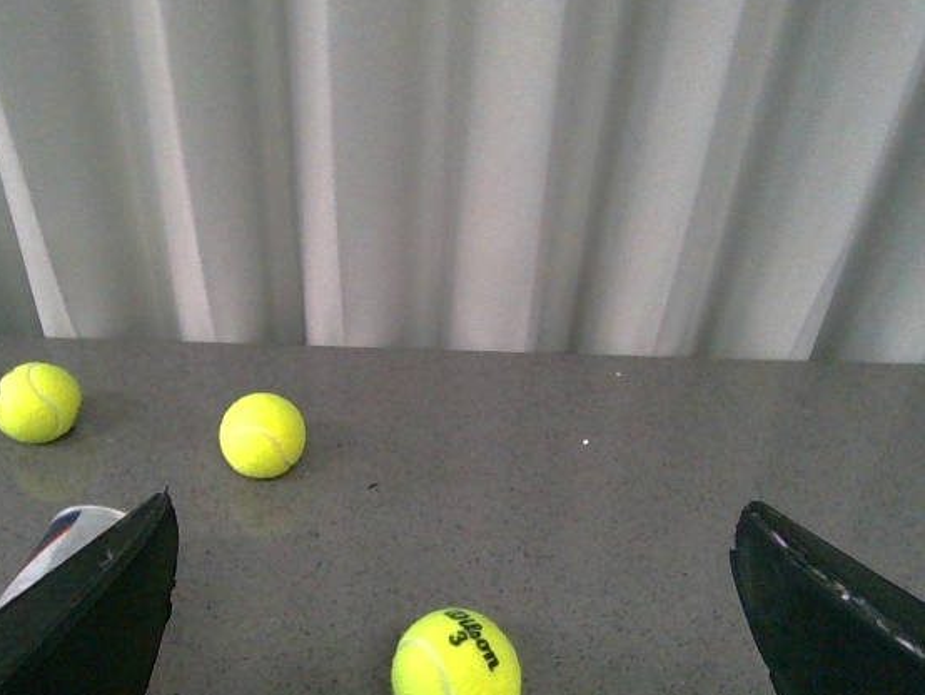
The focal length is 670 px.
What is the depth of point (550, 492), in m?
0.530
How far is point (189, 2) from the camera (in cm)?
56.2
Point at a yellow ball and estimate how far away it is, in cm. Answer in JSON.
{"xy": [456, 679], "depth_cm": 32.3}
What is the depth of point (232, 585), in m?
0.445
